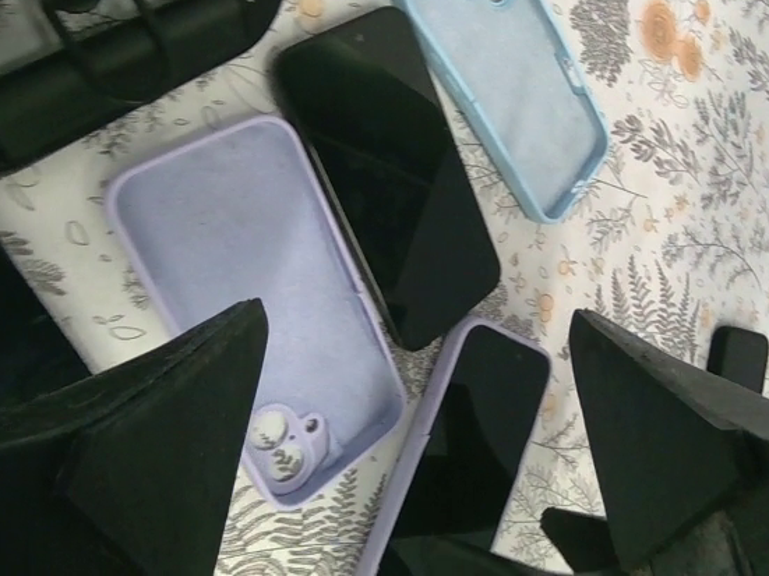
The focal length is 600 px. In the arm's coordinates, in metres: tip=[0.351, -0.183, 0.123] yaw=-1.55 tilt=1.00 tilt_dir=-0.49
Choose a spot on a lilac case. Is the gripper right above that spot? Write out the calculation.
Lilac case: pixel (219, 212)
Where the gripper would land: (246, 283)
Gap right in the picture ≈ -0.010 m
Gap up in the picture ≈ 0.027 m
Picture right, in the arm's axes = (cos(yaw), sin(yaw)) = (cos(-1.55), sin(-1.55)) = (0.021, -1.000)
Picture up, in the arm's axes = (-sin(yaw), cos(yaw)) = (1.000, 0.021)
Move = gap right * picture right + gap up * picture up = -0.010 * (0.021, -1.000) + 0.027 * (1.000, 0.021) = (0.027, 0.011) m
Goal = tip + move = (0.351, -0.183) + (0.027, 0.011) = (0.378, -0.172) m
Distance to move = sqrt(0.027^2 + 0.011^2) = 0.029 m
Lined up (within 0.02 m)? 0.029 >= 0.02, so no
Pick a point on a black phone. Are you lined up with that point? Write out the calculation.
Black phone: pixel (355, 88)
Where the gripper would land: (246, 283)
Gap right in the picture ≈ 0.045 m
Gap up in the picture ≈ 0.080 m
Picture right, in the arm's axes = (cos(yaw), sin(yaw)) = (cos(-1.55), sin(-1.55)) = (0.021, -1.000)
Picture up, in the arm's axes = (-sin(yaw), cos(yaw)) = (1.000, 0.021)
Move = gap right * picture right + gap up * picture up = 0.045 * (0.021, -1.000) + 0.080 * (1.000, 0.021) = (0.081, -0.043) m
Goal = tip + move = (0.351, -0.183) + (0.081, -0.043) = (0.432, -0.226) m
Distance to move = sqrt(0.081^2 + (-0.043)^2) = 0.092 m
Lined up (within 0.02 m)? 0.092 >= 0.02, so no
